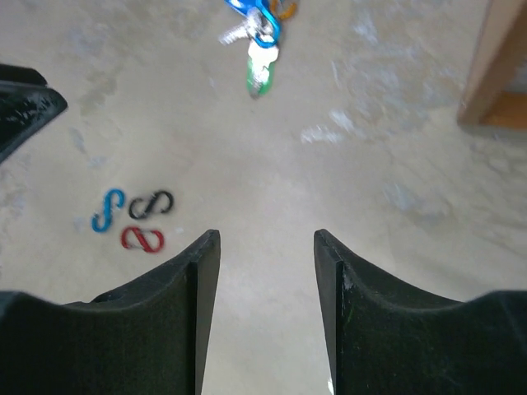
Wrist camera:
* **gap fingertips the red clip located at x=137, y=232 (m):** 0.21
